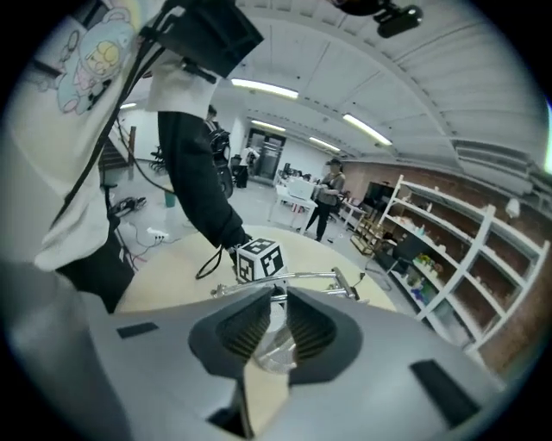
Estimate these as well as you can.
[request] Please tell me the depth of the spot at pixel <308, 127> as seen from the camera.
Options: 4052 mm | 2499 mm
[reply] 4052 mm
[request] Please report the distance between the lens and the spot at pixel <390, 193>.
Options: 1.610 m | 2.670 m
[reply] 2.670 m
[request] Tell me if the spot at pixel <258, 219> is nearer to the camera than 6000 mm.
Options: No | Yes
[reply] Yes
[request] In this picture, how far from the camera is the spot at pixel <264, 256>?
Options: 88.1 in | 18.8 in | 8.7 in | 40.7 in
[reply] 8.7 in
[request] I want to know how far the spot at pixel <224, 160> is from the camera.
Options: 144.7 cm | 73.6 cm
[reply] 144.7 cm
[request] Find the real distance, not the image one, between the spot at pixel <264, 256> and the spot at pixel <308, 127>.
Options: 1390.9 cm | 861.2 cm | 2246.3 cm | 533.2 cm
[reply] 533.2 cm
